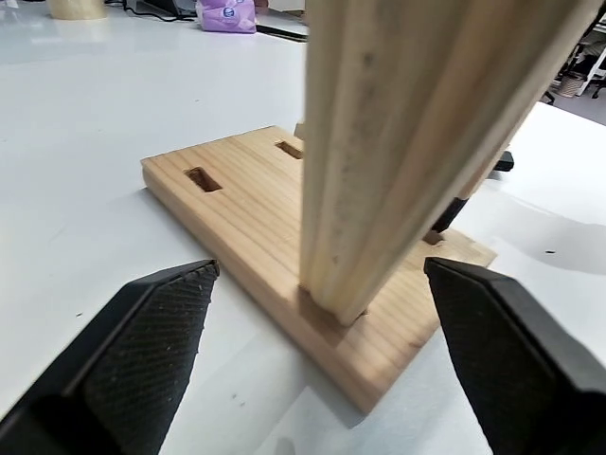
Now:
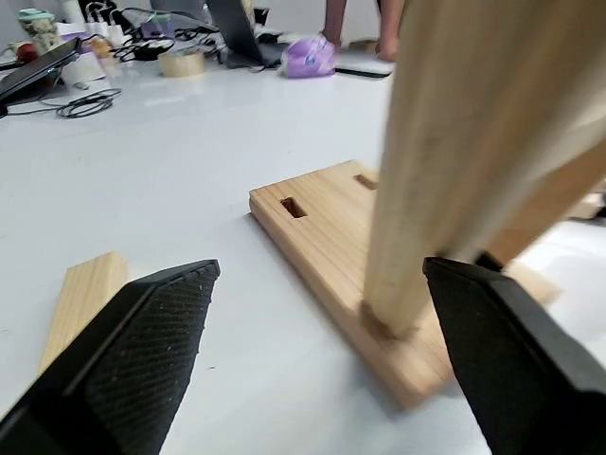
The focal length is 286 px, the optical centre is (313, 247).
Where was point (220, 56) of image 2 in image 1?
[126, 2]
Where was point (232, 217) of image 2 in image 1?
[119, 168]
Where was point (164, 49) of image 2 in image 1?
out of view
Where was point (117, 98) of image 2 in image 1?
out of view
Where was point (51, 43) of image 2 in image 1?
out of view
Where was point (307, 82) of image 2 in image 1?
[226, 37]
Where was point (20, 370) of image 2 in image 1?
out of view
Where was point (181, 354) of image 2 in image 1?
on the gripper
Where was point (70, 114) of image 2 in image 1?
out of view
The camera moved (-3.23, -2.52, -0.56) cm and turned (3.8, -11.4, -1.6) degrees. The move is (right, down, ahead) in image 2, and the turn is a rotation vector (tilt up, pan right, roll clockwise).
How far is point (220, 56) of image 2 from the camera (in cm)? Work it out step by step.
Same point in image 1: (126, 2)
Lens distortion: small
Corrected for the turn = (126, 2) rotated by (-3.8, 11.4, 1.6) degrees = (211, 50)
Parallax in x = 211 - 220 = -9 px, too small to triangulate
Depth: about 90.8 cm
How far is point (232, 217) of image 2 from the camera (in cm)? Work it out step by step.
Same point in image 1: (119, 168)
Lens distortion: small
Corrected for the turn = (119, 168) rotated by (-3.8, 11.4, 1.6) degrees = (197, 191)
Parallax in x = 197 - 232 = -35 px
Pixels from centre = 197 - 313 = -116 px
Depth = (focal length * move right - pixels from centre * move ahead) / parallax = (286 * (-3.23) - (-116) * (-0.56)) / (-35) = (-923.78 - 64.96) / (-35) = -988.74 / (-35) = 28.2 cm
